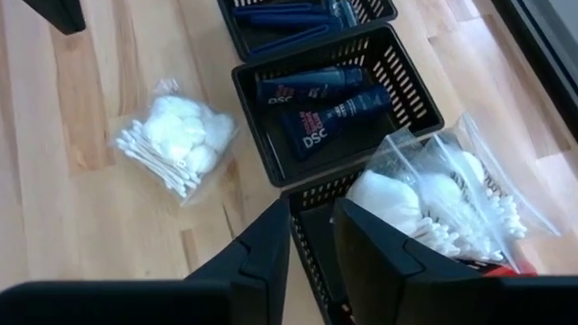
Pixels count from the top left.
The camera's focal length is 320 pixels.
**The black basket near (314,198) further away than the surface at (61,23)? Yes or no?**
yes

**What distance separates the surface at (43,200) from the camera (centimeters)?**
around 29.1 cm

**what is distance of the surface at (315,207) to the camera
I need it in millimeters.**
around 296 mm

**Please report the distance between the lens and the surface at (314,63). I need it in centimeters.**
around 30.2 cm

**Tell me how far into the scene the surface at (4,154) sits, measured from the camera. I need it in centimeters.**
around 30.2 cm

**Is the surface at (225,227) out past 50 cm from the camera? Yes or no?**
no

